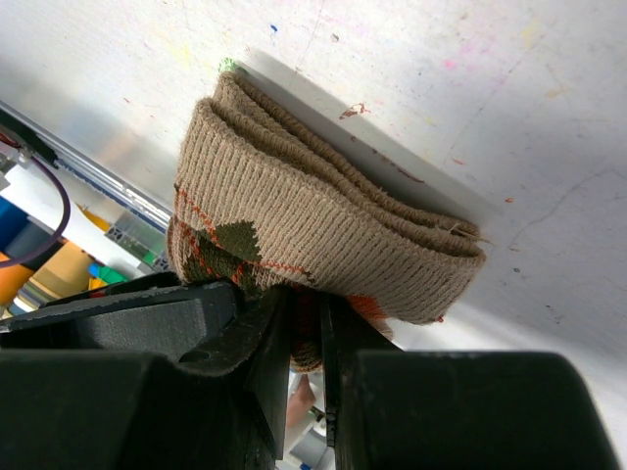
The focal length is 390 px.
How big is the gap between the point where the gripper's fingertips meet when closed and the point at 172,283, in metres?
0.10

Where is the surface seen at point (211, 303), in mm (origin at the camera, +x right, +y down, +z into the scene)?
(-36, 23, 125)

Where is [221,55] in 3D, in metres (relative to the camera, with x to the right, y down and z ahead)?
(-0.022, -0.039, 0.084)

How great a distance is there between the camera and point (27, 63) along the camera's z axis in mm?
173

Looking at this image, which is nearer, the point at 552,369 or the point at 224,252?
the point at 552,369

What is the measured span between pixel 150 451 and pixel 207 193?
7.3 cm

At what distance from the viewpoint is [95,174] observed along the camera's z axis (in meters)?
0.34

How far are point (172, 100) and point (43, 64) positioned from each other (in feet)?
0.29

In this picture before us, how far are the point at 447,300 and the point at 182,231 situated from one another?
0.08 m

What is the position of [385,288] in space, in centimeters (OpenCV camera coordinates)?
(1.7, 1.5, 10.1)

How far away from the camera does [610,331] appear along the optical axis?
3.59 inches

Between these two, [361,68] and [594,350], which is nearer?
[361,68]

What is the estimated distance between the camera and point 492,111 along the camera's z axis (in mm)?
57

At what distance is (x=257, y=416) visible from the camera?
7.1 centimetres

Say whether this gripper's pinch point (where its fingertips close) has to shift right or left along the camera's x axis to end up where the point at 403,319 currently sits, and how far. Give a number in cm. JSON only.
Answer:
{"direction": "right", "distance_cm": 2.8}

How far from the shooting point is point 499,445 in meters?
0.03

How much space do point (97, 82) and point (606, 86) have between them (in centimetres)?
15.9

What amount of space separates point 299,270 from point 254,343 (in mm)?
31

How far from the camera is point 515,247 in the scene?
0.276 feet

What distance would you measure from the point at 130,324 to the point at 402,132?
11.3 cm

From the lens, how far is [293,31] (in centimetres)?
6.6

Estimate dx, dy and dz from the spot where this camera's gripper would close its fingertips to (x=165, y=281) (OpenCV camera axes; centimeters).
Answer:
(-8.1, 0.8, 6.3)

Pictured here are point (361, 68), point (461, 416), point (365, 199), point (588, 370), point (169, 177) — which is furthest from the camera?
point (169, 177)

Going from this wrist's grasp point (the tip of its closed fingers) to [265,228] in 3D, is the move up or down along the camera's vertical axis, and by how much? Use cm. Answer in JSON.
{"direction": "up", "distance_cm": 2.0}

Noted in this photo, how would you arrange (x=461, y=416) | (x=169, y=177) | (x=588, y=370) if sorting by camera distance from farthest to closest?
1. (x=169, y=177)
2. (x=588, y=370)
3. (x=461, y=416)

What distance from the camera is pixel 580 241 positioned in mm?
71

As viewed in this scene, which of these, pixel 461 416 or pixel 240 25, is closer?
pixel 461 416
